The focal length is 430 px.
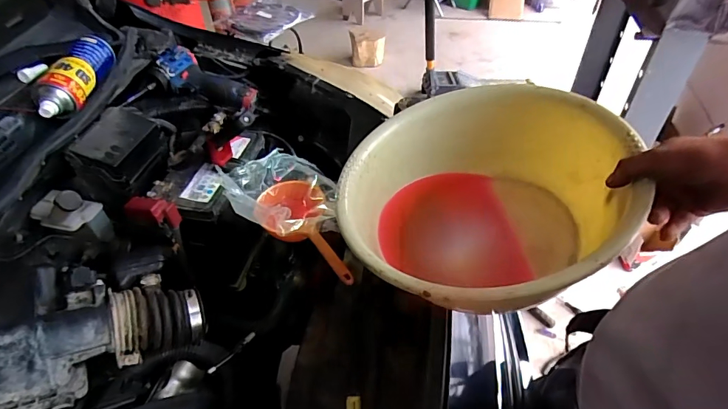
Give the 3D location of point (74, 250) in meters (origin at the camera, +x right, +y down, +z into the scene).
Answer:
(-0.553, 0.088, 0.820)

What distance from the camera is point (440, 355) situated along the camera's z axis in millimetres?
552

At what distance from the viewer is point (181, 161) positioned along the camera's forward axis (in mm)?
790

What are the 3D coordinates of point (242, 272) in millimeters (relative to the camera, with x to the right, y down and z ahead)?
(-233, 131, 827)

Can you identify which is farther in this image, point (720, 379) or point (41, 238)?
point (41, 238)

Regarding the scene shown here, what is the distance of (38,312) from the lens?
51.0cm

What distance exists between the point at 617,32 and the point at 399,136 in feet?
5.229

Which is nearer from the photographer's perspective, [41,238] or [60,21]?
[41,238]

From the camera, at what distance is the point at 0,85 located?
704mm

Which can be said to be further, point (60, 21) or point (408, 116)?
point (60, 21)

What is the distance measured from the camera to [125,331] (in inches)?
19.78

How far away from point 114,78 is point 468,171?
634 millimetres

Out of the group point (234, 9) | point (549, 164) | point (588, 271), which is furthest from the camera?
point (234, 9)

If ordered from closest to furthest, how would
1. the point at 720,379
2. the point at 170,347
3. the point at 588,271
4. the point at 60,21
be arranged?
1. the point at 720,379
2. the point at 588,271
3. the point at 170,347
4. the point at 60,21

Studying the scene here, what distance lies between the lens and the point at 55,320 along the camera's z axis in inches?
18.89

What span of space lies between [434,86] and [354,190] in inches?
71.69

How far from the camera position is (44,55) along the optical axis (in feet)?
2.451

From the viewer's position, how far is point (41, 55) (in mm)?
746

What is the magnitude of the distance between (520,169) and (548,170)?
42 mm

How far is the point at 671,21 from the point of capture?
1157 mm

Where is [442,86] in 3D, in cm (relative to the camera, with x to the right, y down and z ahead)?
(41.2, -62.1, 225.5)

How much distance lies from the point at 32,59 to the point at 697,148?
0.967 metres

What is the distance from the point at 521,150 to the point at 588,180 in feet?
0.342
